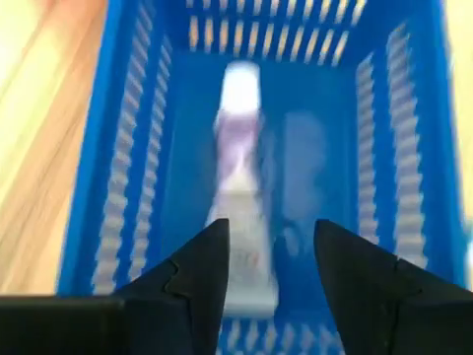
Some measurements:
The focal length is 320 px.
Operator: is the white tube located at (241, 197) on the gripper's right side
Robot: nope
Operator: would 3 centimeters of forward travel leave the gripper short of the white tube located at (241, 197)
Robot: nope
